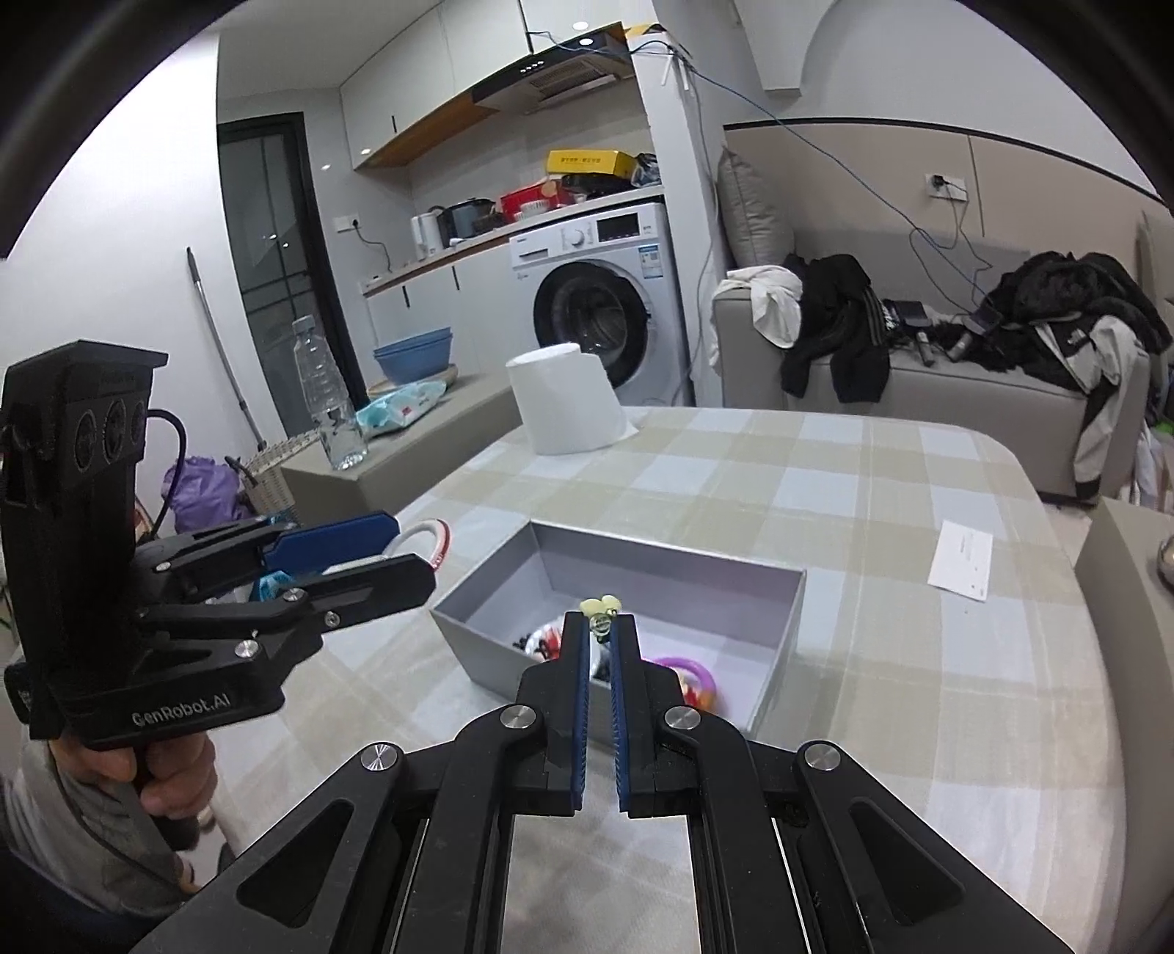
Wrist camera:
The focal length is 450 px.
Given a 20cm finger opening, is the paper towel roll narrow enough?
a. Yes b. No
a
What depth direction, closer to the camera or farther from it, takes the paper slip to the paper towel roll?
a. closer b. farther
b
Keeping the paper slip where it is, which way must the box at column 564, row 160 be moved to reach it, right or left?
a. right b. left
a
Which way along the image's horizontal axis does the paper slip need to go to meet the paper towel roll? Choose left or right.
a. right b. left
b
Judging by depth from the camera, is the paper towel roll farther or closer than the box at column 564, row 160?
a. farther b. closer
b
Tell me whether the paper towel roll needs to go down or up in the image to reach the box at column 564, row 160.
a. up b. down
a
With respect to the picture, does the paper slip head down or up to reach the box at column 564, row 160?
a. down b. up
b
